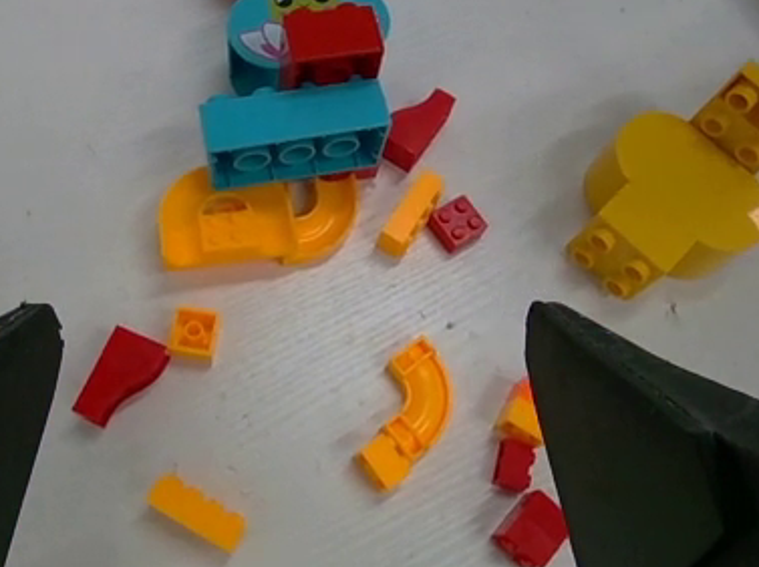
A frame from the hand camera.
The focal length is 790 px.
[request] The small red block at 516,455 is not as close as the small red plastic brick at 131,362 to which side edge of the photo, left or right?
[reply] Left
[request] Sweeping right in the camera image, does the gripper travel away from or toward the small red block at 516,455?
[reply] Toward
